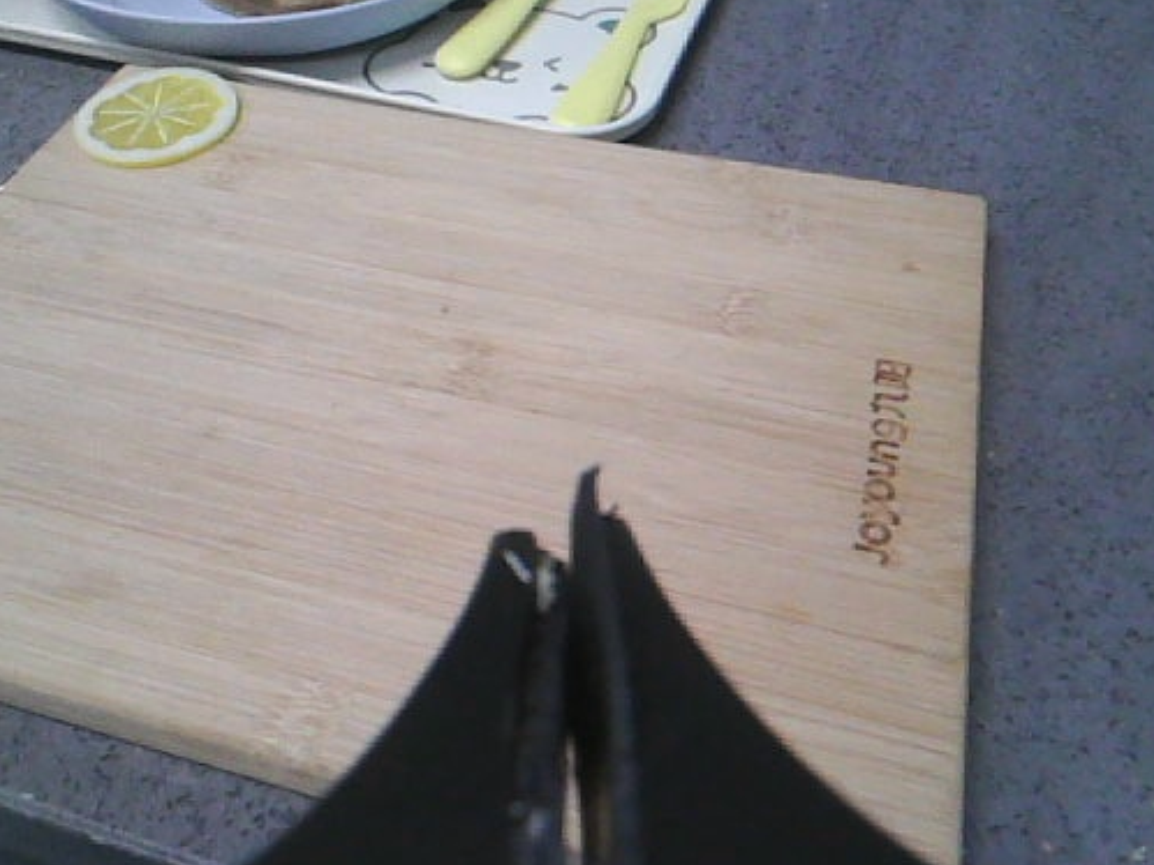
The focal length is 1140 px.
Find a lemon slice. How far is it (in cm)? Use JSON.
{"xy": [158, 119], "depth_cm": 42.3}
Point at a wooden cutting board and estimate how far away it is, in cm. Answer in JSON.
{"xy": [167, 472], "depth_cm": 31.0}
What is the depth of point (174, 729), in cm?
26.1
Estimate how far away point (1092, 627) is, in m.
0.289
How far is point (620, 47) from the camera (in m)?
0.477
